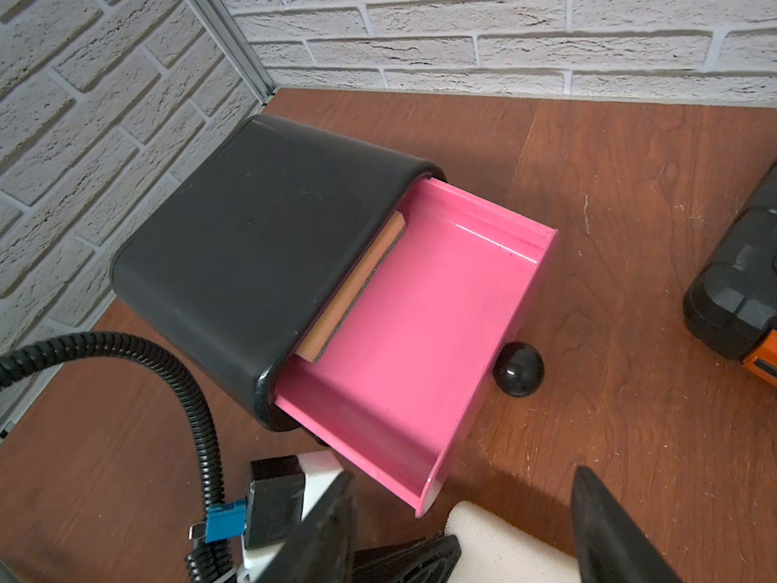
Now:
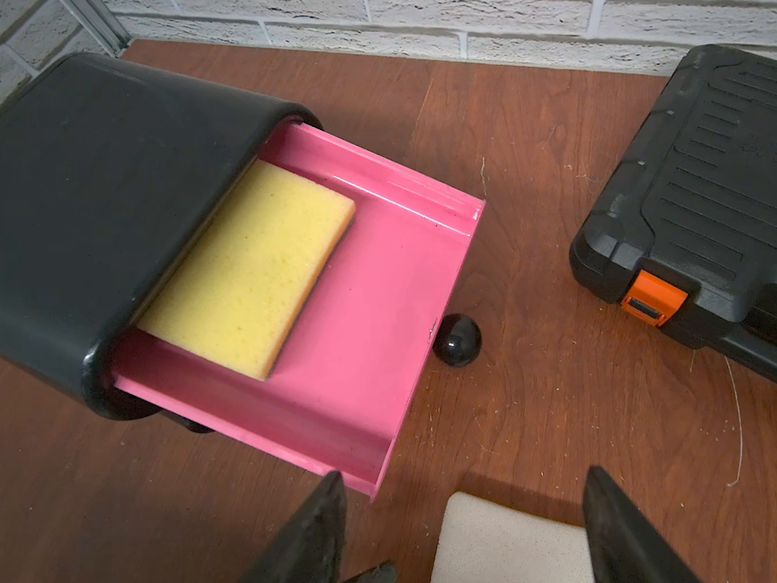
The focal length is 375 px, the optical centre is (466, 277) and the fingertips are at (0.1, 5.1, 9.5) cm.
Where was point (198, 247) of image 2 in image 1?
[343, 287]
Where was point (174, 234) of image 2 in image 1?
[330, 277]
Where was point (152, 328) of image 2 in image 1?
[302, 353]
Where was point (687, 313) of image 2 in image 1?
out of view
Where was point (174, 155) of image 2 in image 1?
[331, 206]
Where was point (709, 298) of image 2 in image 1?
out of view
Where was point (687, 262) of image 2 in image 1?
out of view
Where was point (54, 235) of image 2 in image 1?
[241, 272]
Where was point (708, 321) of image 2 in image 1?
out of view
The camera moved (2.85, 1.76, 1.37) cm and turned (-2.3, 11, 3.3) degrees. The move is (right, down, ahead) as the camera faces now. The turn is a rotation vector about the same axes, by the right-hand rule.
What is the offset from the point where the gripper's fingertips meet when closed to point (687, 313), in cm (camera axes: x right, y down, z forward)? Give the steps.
Same point in image 1: out of view, so can't triangulate
Estimated depth ≈ 27.6 cm
Right of the camera ≈ 16.3 cm
Down from the camera ≈ 2.4 cm
From the fingertips = (right, down, depth) - fingertips = (16.3, 2.4, 27.6) - (0.1, 5.1, 9.5) = (16.2, -2.7, 18.1) cm
Between the fingers? no
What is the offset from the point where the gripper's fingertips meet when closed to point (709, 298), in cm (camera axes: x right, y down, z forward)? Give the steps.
Same point in image 1: out of view, so can't triangulate
Estimated depth ≈ 26.5 cm
Right of the camera ≈ 17.3 cm
Down from the camera ≈ 1.4 cm
From the fingertips = (right, down, depth) - fingertips = (17.3, 1.4, 26.5) - (0.1, 5.1, 9.5) = (17.2, -3.7, 17.0) cm
Between the fingers? no
